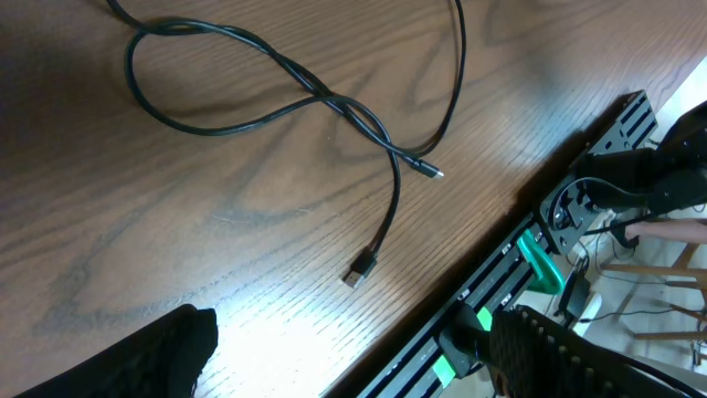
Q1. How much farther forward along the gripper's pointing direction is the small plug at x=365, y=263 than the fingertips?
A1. 179 millimetres

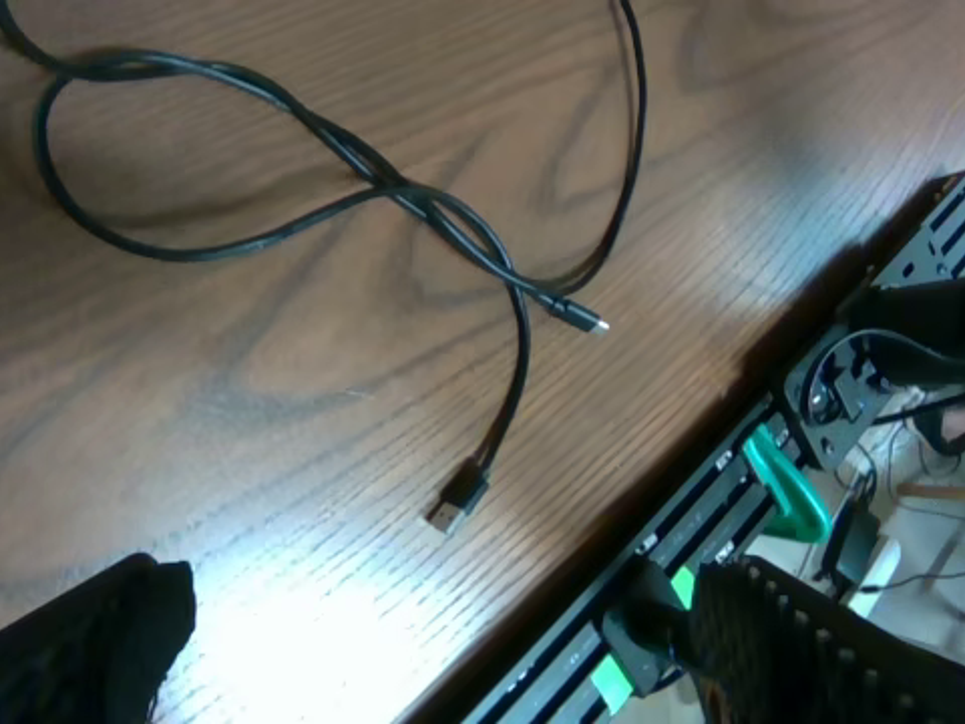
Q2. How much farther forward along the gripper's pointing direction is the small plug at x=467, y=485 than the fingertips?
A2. 181 millimetres

